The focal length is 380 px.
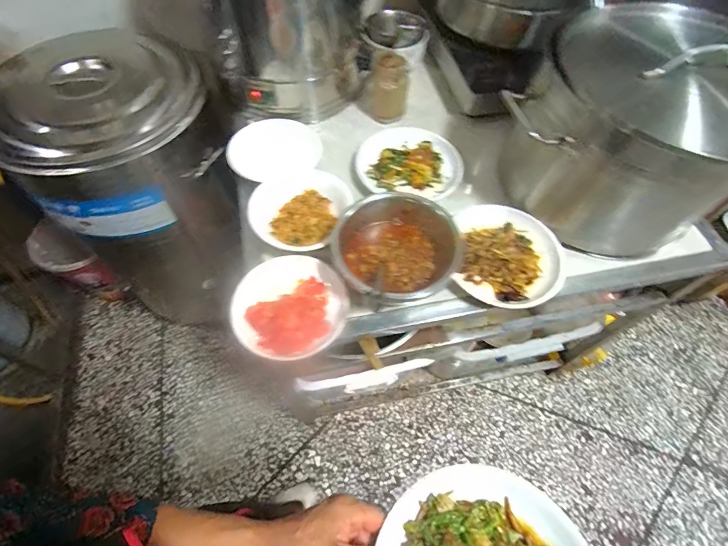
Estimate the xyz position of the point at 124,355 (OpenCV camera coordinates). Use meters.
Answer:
(-0.791, 0.273, 1.258)

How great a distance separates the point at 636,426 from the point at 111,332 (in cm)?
169.8

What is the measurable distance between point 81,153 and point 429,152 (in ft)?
2.044

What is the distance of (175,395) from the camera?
1217mm

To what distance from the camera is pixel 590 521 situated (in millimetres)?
1041

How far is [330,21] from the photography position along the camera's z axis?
0.754 m

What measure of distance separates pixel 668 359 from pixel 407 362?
2.898 ft

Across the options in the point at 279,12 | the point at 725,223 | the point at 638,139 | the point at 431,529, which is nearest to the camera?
the point at 431,529

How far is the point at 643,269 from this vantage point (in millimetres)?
640

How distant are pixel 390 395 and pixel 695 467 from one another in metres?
0.865

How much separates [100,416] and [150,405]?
0.448 feet

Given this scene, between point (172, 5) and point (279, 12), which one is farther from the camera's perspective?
point (172, 5)

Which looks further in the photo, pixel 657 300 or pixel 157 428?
pixel 157 428

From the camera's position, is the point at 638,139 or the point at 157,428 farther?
the point at 157,428

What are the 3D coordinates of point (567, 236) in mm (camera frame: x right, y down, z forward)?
(353, -64, 660)

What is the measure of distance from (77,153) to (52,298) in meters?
1.054

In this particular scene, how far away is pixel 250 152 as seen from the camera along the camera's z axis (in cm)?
73.5

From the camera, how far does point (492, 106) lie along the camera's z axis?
0.773m

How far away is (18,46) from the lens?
0.862 m

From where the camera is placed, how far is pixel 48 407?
3.847 ft

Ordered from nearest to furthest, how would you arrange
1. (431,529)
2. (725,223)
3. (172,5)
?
(431,529), (172,5), (725,223)

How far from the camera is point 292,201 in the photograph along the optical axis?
67.2cm

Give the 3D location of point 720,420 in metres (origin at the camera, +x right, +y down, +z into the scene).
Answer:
(1.030, 0.426, 1.101)
